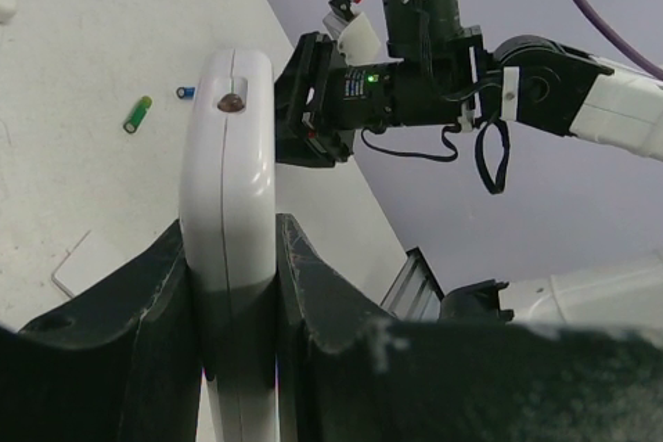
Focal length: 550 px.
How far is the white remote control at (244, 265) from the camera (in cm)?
9.5
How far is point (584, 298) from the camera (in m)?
0.462
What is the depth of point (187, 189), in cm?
9.2
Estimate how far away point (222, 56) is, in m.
0.119
